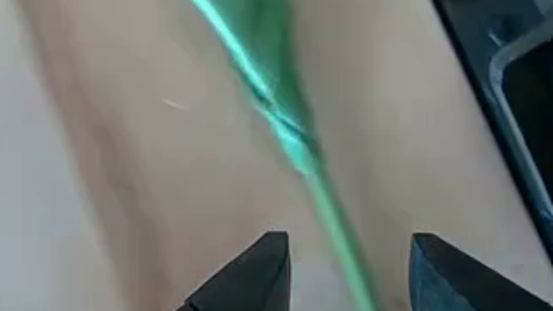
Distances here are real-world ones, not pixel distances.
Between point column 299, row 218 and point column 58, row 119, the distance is 58 millimetres.
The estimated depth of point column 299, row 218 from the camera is 130 millimetres.
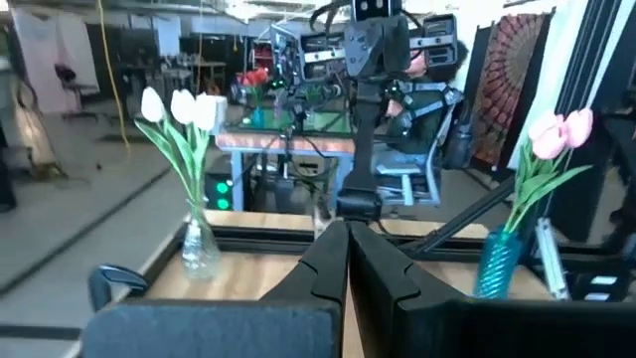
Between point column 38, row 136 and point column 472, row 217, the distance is 4276 millimetres.
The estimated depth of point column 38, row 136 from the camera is 3347 millimetres.
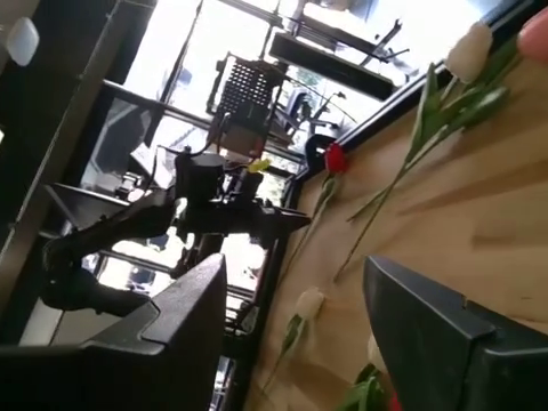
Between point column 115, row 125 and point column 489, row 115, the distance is 3972 millimetres.
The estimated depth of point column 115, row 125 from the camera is 3771 millimetres.
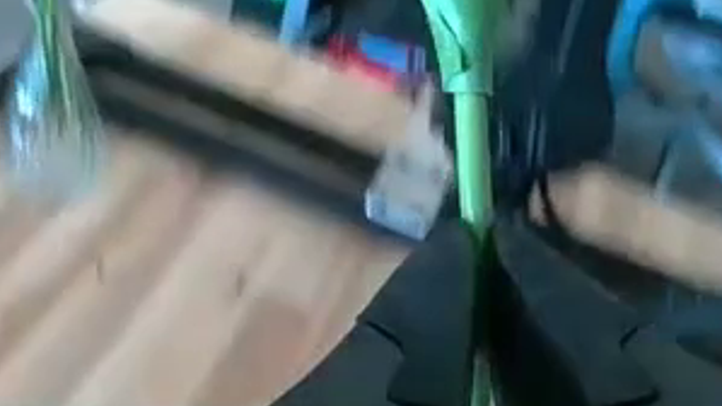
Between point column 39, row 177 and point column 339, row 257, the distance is 210 millimetres.
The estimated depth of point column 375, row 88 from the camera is 728 millimetres.
